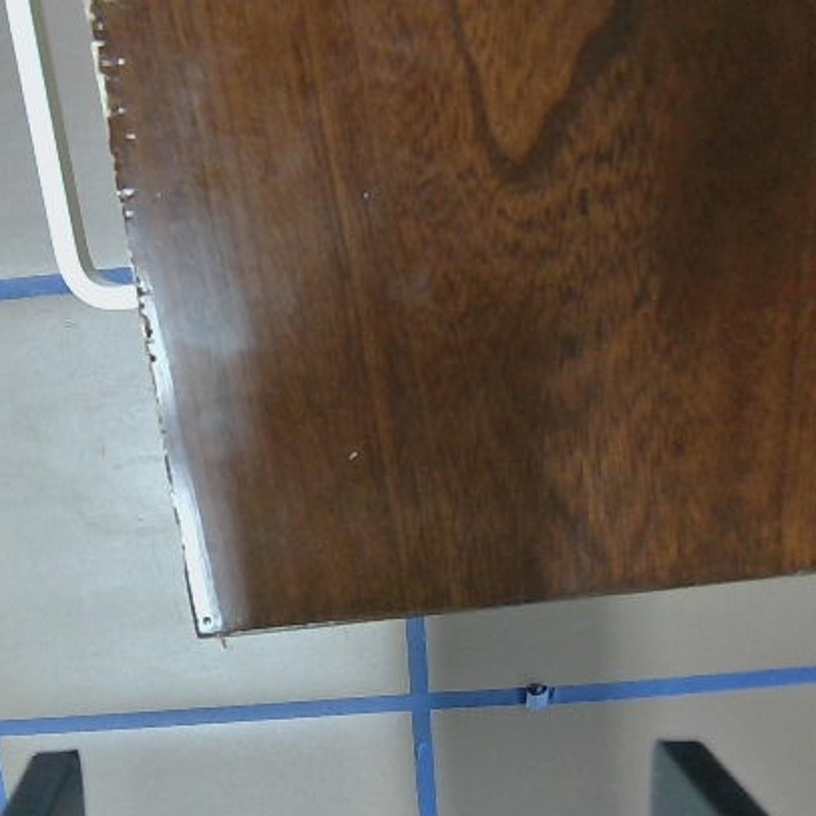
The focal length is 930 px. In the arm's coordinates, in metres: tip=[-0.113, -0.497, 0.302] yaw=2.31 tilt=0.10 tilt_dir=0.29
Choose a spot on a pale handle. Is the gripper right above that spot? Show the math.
Pale handle: pixel (45, 147)
Spot straight below the gripper: (351, 566)
Gap right in the picture ≈ -0.097 m
Gap up in the picture ≈ 0.119 m
Picture right, in the arm's axes = (cos(yaw), sin(yaw)) = (cos(2.31), sin(2.31)) = (-0.674, 0.739)
Picture up, in the arm's axes = (-sin(yaw), cos(yaw)) = (-0.739, -0.674)
Move = gap right × picture right + gap up × picture up = -0.097 × (-0.674, 0.739) + 0.119 × (-0.739, -0.674) = (-0.023, -0.152) m
Goal = tip + move = (-0.113, -0.497) + (-0.023, -0.152) = (-0.136, -0.649) m
Distance to move = √((-0.023)² + (-0.152)²) = 0.154 m
Lined up (within 0.02 m)? 0.154 ≥ 0.02, so no
